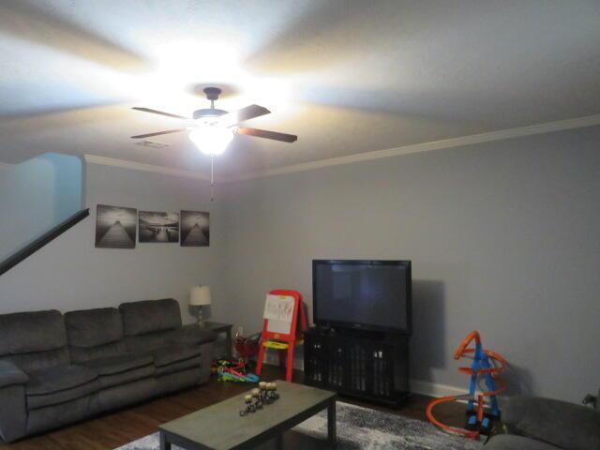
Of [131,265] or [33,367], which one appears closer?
[33,367]

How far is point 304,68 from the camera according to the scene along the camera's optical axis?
250 centimetres

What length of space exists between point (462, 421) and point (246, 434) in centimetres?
211

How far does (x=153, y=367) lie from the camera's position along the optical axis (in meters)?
4.18

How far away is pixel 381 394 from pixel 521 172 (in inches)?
94.3

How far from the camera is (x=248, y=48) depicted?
2240 mm

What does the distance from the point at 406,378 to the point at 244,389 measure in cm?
170

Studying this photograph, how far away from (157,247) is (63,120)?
7.25 ft

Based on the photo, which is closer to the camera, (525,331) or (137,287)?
(525,331)

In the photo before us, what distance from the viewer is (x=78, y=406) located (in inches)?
142

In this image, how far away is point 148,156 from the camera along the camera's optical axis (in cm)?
474

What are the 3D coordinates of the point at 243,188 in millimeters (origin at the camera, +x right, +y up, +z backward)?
(-788, 501, -5996)

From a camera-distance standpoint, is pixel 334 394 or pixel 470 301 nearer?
pixel 334 394

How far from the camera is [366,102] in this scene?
120 inches

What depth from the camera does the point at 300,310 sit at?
5.09 meters

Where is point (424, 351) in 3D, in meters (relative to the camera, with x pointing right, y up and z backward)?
(1.25, -1.27, -4.35)

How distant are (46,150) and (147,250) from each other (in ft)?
5.02

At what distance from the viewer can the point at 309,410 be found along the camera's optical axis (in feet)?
9.74

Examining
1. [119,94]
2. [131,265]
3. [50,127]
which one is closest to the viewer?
[119,94]

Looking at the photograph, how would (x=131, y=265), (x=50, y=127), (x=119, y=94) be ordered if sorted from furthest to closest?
(x=131, y=265) → (x=50, y=127) → (x=119, y=94)

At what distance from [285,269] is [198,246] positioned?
4.11 ft

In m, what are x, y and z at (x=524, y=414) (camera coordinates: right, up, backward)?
(1.31, -1.11, -2.52)

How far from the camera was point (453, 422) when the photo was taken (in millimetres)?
3674
